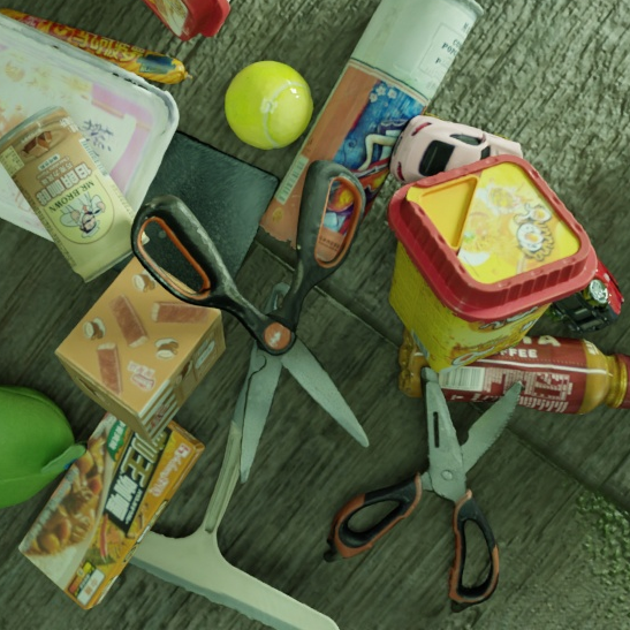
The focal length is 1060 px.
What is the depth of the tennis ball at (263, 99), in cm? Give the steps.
Edges: (267, 60), (267, 150)
Real size ≈ 6.6 cm
Size in pixels = 150 - 60 = 90 px
Depth = focal length · real size / size in pixels = 1060 · 6.6 / 90 = 77.7 cm
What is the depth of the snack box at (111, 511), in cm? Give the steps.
Edges: (175, 422), (61, 590)
Real size ≈ 15.6 cm
Size in pixels = √((175 - 61)² + (590 - 422)²) = 203 px
Depth = focal length · real size / size in pixels = 1060 · 15.6 / 203 = 81.5 cm
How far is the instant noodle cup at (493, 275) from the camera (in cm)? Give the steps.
Edges: (391, 306), (566, 208)
Real size ≈ 14.0 cm
Size in pixels = √((566 - 391)² + (306 - 208)²) = 201 px
Depth = focal length · real size / size in pixels = 1060 · 14.0 / 201 = 73.8 cm
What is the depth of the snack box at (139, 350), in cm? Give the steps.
Edges: (219, 310), (128, 426)
Real size ≈ 10.7 cm
Size in pixels = √((219 - 128)² + (426 - 310)²) = 147 px
Depth = focal length · real size / size in pixels = 1060 · 10.7 / 147 = 77.2 cm
